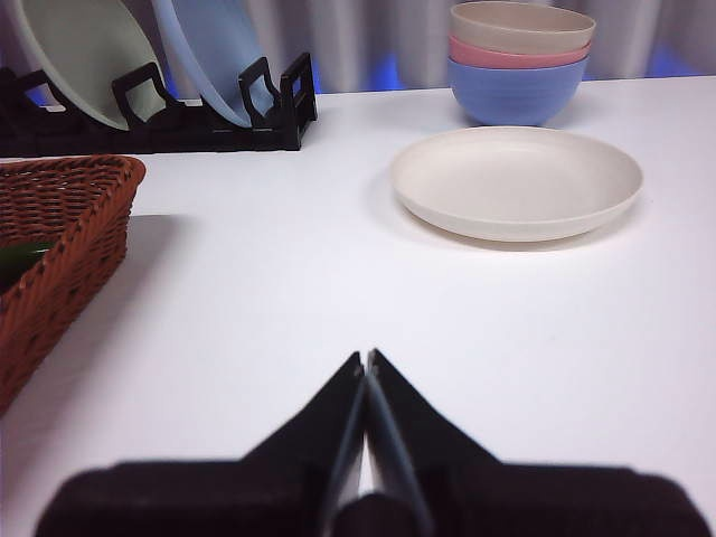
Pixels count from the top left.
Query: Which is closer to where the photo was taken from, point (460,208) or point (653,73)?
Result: Point (460,208).
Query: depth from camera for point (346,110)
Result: Roughly 687 mm.
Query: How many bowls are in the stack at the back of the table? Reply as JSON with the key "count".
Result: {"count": 3}
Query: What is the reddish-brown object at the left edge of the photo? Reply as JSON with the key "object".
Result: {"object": "woven basket"}
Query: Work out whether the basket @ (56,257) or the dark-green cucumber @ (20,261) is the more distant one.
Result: The dark-green cucumber.
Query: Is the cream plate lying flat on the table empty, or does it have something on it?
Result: It is empty
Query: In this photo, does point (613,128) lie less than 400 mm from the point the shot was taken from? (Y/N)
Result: N.
